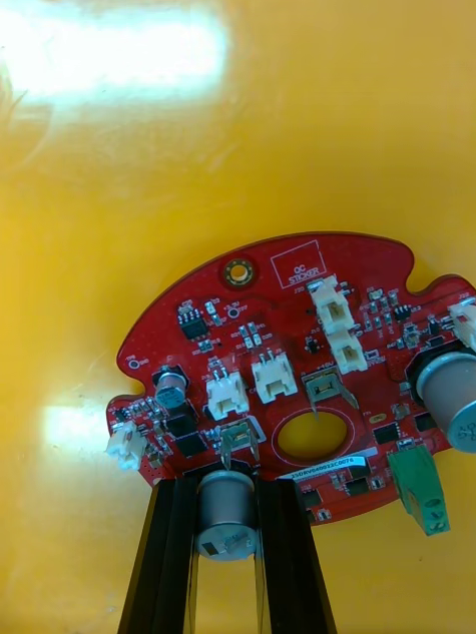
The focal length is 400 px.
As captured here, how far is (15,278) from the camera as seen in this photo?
9.1 cm

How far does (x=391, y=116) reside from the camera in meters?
0.080

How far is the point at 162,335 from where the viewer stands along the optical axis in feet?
0.283

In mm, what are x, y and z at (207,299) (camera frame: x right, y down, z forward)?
(-6, -4, 83)

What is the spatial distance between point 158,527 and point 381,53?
108 mm

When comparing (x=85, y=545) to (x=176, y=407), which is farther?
(x=85, y=545)

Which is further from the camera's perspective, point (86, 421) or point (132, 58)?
point (86, 421)

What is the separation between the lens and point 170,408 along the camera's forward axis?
0.300 feet

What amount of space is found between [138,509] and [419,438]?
0.269ft

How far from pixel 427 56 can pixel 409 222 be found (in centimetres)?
3.3

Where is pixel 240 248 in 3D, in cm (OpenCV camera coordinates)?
(0.0, -1.4, 7.8)

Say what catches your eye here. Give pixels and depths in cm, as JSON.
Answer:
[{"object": "silver cylindrical component", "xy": [226, 510], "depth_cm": 9.2}]

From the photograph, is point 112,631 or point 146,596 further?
point 112,631

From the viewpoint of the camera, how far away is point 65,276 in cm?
9.1

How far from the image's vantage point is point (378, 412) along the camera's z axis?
10.0 cm

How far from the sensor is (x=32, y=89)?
7.7 cm

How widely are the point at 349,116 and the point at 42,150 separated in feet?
0.213

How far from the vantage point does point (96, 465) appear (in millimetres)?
111
